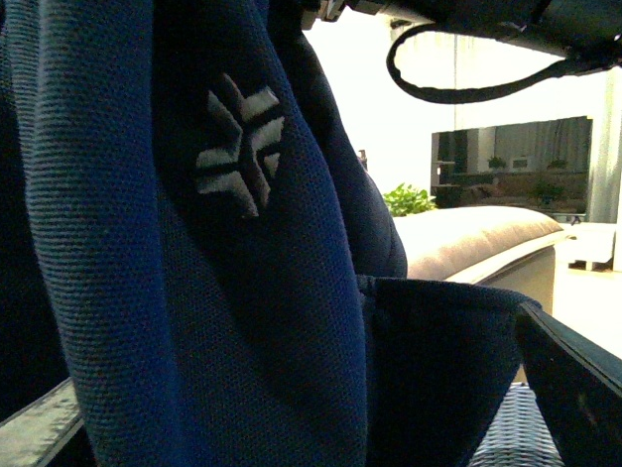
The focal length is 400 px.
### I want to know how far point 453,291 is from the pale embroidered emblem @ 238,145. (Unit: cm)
Somewhere around 6.8 centimeters.

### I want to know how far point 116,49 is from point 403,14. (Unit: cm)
Somewhere around 13.2 centimeters.

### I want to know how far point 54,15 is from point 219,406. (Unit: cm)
Somewhere around 7.9 centimeters.

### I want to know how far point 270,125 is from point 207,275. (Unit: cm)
Somewhere around 3.7 centimeters.

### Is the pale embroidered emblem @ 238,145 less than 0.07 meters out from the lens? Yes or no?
No

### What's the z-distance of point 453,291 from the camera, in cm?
It's about 10.8 centimeters away.

